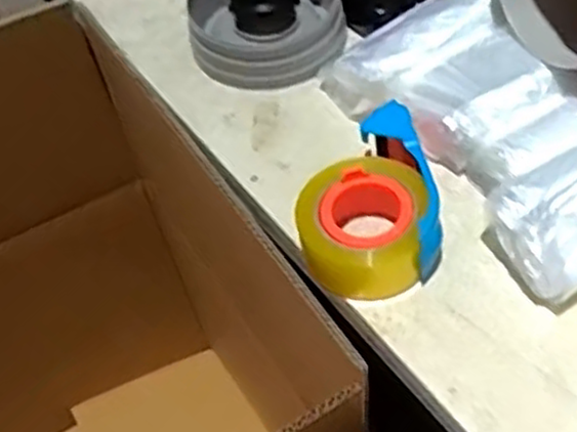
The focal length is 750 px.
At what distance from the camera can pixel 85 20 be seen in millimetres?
772

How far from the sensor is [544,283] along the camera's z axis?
551mm

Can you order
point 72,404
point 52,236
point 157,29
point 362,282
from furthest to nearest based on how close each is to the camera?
point 72,404, point 52,236, point 157,29, point 362,282

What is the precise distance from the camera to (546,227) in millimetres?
540

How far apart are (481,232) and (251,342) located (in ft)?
2.302

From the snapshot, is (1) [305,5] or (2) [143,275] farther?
(2) [143,275]

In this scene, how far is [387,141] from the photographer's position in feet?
2.126

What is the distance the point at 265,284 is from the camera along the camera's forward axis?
47.31 inches

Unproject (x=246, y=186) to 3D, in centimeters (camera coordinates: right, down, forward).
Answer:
(-3.6, -2.4, 69.5)

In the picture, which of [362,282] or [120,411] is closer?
[362,282]

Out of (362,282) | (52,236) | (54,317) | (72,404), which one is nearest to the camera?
(362,282)

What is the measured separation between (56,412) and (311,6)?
28.60 inches

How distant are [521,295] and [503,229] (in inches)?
2.18

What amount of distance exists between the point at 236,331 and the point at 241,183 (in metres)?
0.589

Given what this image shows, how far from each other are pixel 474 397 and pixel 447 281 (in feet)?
0.350

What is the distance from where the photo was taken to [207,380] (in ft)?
4.154

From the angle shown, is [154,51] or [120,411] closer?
[154,51]

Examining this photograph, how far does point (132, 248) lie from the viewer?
41.14 inches

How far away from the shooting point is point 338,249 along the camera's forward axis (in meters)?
0.589

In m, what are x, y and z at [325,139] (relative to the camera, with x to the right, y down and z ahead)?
(0.035, -0.068, 0.702)

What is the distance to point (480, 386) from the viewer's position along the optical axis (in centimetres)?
53.8

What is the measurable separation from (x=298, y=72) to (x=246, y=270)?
478mm

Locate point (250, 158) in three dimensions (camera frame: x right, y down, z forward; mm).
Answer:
(-32, -51, 708)
